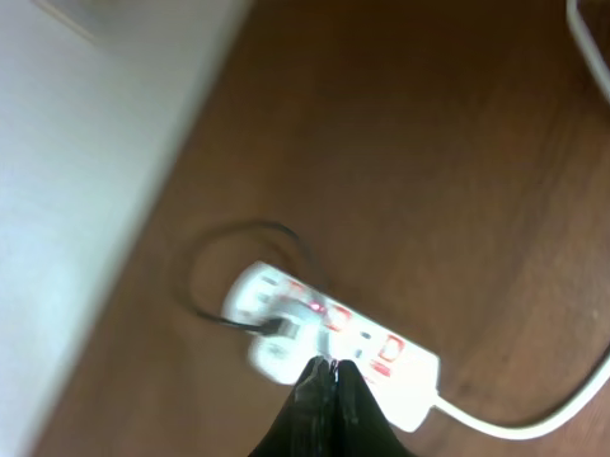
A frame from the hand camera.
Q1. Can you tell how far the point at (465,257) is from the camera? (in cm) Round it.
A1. 35cm from the camera.

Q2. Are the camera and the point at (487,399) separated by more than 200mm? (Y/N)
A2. Y

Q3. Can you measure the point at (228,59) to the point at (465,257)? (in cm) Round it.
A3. I'd say 36cm.

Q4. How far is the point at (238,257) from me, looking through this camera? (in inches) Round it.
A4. 17in.

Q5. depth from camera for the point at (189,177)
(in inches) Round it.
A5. Somewhere near 19in.

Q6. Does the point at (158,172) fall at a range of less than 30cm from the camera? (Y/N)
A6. N

